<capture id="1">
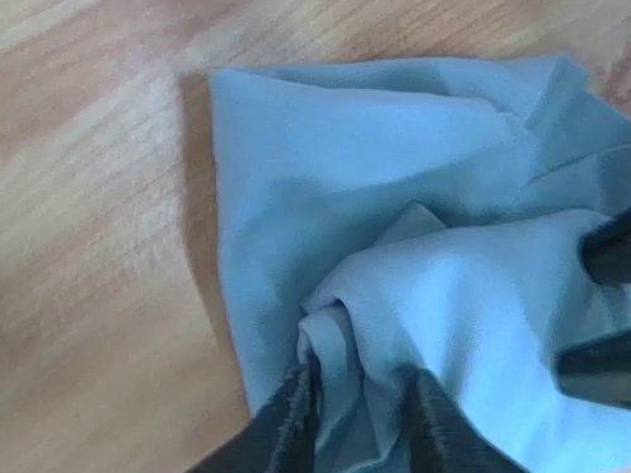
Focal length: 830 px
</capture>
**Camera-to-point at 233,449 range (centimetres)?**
10.5 cm

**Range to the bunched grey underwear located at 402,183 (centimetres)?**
16.0 cm

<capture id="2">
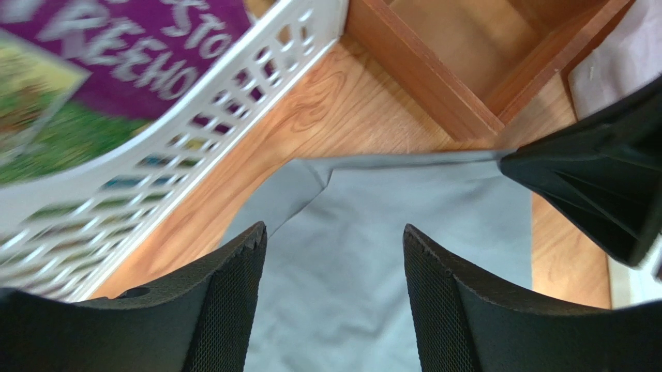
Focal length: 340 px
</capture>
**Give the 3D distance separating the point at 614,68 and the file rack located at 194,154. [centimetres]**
23.8 cm

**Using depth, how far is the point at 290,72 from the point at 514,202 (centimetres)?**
15.9 cm

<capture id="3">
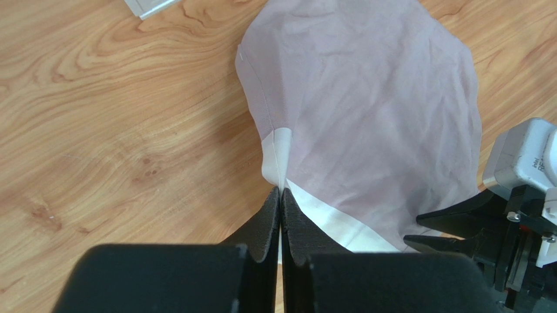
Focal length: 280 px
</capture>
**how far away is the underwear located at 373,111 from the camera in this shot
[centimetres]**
27.3 cm

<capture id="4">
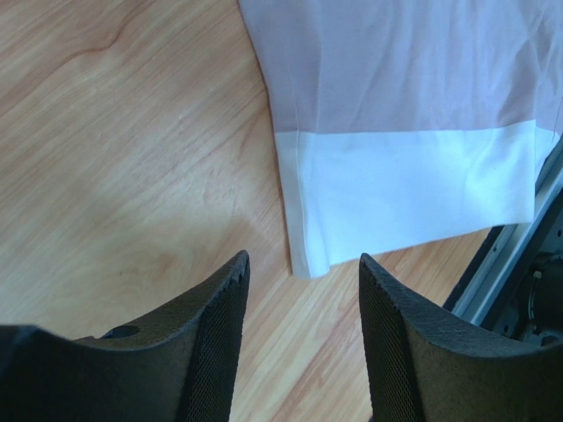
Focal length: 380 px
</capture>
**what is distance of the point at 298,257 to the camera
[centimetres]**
19.9 cm

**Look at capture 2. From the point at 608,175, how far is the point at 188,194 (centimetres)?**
21.1 cm

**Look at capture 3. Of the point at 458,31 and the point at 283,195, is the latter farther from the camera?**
No

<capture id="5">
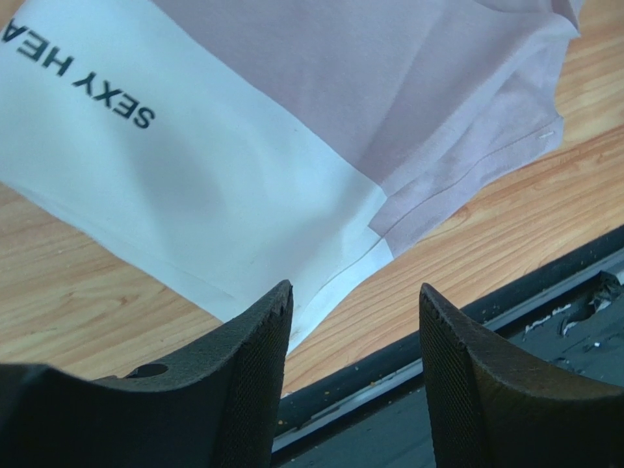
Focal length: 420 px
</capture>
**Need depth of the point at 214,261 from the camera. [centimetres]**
18.0 cm

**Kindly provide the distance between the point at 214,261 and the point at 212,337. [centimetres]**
8.5 cm

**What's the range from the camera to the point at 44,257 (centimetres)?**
16.0 cm

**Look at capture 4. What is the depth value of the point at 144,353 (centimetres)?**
5.6 cm

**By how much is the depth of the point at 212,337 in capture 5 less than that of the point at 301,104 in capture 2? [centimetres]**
10.5 cm

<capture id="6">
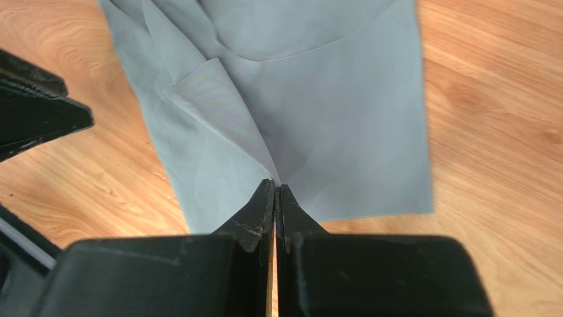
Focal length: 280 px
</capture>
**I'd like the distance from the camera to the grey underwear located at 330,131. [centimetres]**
18.5 cm

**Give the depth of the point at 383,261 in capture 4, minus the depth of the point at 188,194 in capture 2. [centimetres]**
3.1 cm

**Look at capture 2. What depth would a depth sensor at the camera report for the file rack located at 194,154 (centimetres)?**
16.5 cm

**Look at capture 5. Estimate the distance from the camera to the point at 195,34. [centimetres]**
15.3 cm

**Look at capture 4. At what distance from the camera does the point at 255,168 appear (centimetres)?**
18.7 cm

